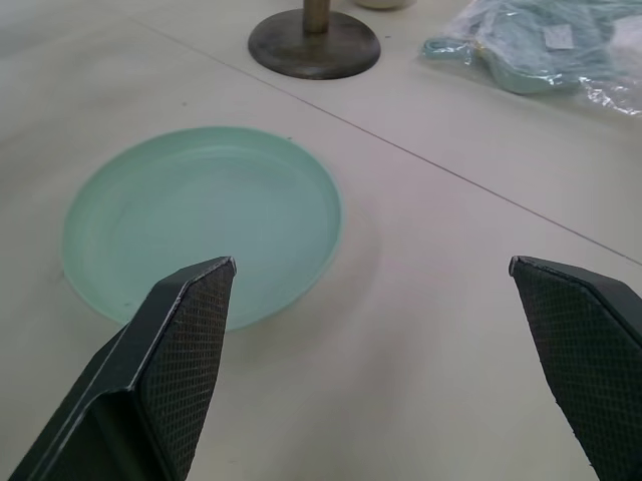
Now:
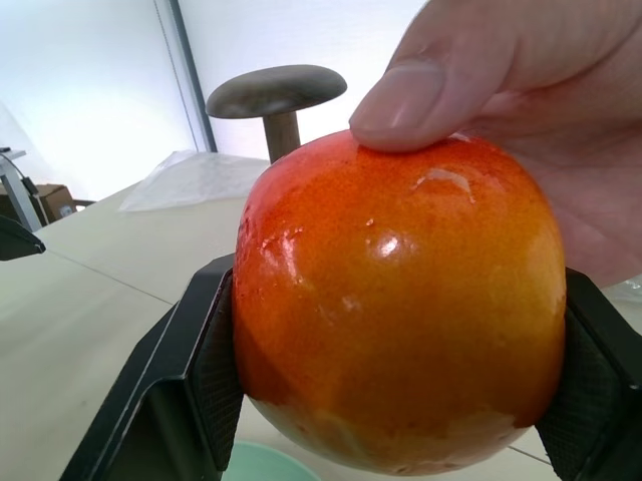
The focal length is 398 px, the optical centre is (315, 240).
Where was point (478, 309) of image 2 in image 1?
out of view
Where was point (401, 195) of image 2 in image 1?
out of view
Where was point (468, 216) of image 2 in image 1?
out of view
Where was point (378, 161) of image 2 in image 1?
out of view
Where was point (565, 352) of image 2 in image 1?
out of view
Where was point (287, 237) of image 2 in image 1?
out of view
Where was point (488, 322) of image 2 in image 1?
out of view
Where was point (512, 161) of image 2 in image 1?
out of view
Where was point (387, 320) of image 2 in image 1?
out of view
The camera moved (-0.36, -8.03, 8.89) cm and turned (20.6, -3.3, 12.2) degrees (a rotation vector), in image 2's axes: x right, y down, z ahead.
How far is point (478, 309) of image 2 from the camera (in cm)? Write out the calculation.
Match in image 1: out of view, so can't triangulate
Estimated depth ≈ 5.9 cm
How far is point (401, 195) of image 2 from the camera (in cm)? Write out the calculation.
Match in image 1: out of view, so can't triangulate
Estimated depth ≈ 6.2 cm
